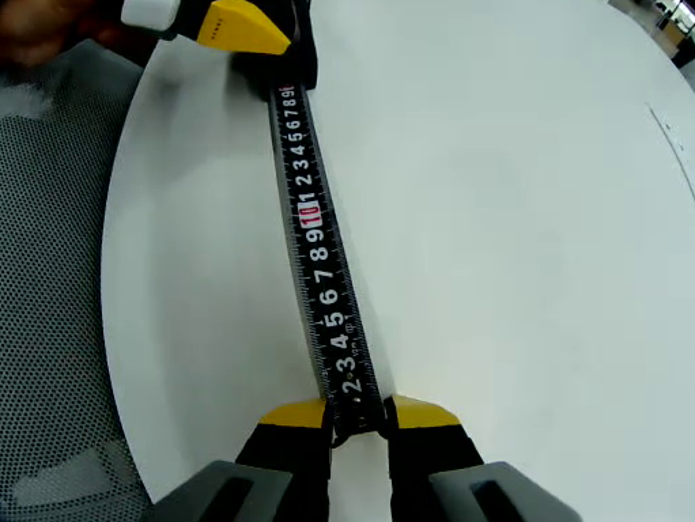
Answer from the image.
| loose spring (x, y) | not in the image |
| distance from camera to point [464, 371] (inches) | 5.0 |
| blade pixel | [316, 269] |
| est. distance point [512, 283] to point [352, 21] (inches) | 9.7 |
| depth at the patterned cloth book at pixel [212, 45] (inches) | no patterned cloth book visible |
